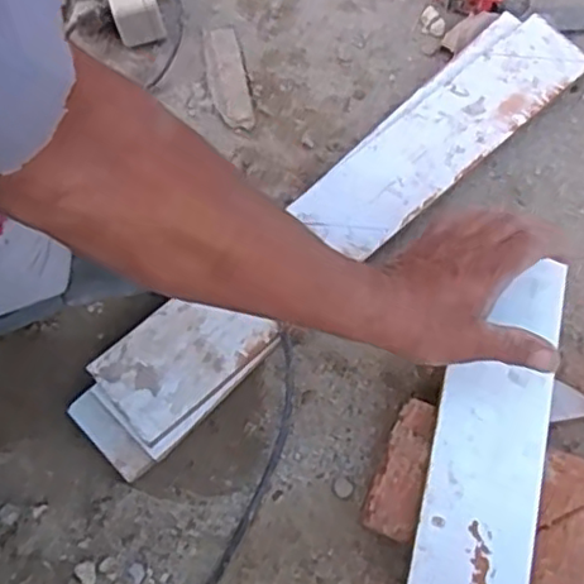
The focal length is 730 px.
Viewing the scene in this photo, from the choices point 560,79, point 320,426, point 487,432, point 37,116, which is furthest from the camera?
point 560,79

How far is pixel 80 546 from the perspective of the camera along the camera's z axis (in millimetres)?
545

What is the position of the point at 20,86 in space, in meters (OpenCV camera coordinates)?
(-0.104, -0.080, 0.283)

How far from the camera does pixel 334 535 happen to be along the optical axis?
0.534 meters

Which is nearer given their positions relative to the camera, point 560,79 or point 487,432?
point 487,432

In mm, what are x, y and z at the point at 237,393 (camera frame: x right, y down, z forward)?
(-41, 77, 578)

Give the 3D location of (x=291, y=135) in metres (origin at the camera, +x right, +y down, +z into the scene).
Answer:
(0.000, -0.142, 0.655)

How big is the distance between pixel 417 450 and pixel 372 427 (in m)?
0.069

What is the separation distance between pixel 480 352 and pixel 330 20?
0.384 metres

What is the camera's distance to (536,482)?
0.483 m

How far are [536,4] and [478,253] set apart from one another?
38.4cm

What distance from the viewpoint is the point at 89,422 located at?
556 millimetres

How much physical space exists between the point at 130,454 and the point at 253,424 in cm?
9.1

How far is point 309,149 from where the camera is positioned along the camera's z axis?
645 mm

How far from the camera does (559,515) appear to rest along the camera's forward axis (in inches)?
19.14

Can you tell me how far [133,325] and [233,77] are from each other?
0.258 metres

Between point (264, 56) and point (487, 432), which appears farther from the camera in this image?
point (264, 56)

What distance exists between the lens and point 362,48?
26.98 inches

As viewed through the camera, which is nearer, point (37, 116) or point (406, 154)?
point (37, 116)

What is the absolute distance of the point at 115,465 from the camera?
1.792ft

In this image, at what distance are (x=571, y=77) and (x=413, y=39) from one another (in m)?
0.155

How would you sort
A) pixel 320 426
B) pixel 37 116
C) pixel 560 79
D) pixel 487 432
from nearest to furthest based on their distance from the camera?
pixel 37 116, pixel 487 432, pixel 320 426, pixel 560 79

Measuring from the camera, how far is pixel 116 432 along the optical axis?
550mm
